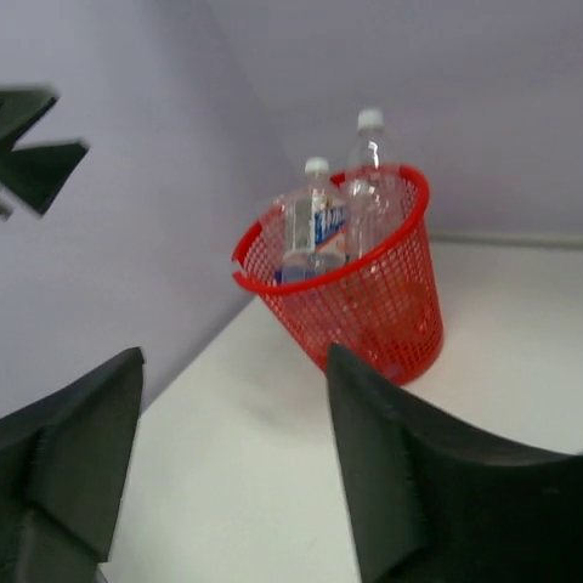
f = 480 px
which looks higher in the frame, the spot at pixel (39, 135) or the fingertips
the spot at pixel (39, 135)
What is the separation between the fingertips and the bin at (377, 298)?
approx. 38.7 centimetres
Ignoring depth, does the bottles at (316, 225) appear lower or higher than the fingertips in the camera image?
higher
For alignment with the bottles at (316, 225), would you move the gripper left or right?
right
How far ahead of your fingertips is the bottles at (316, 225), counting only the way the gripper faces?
approx. 34.0 centimetres
